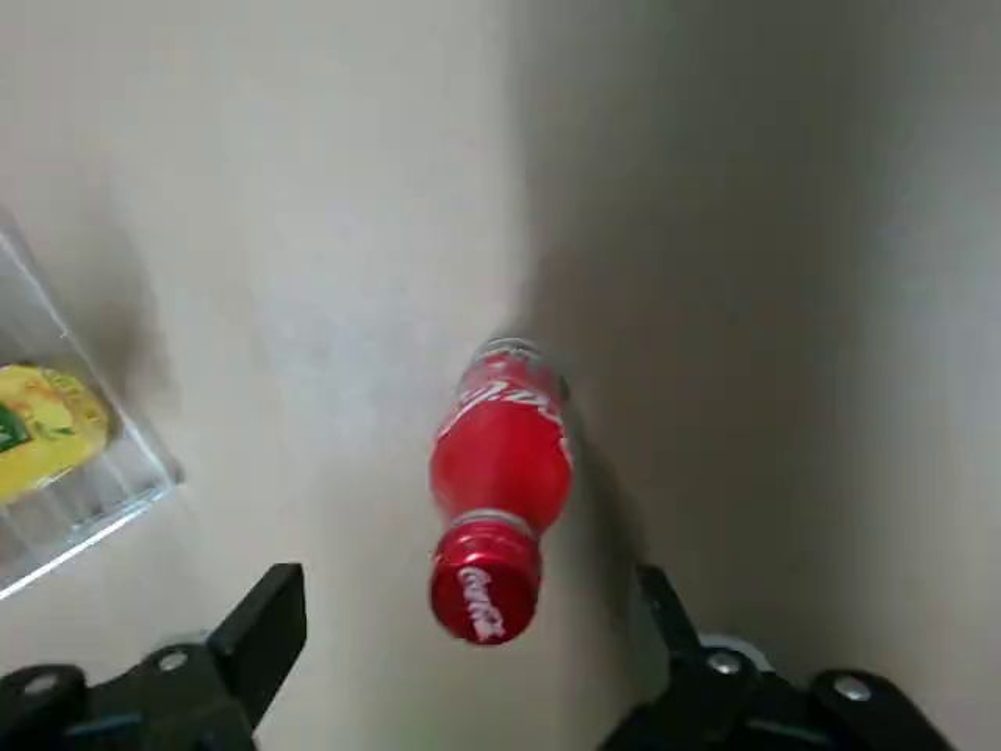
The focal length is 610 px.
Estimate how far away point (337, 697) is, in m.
0.390
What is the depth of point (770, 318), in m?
0.305
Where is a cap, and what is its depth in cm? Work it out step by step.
Pixel: (488, 564)
Edges: (485, 520), (485, 645)
Size in pixels = 645 - 520 = 125 px
Actual size ≈ 3.1 cm
Distance = focal length × actual size / size in pixels = 610 × 3.1 / 125 = 15.1 cm
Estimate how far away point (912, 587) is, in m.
0.343
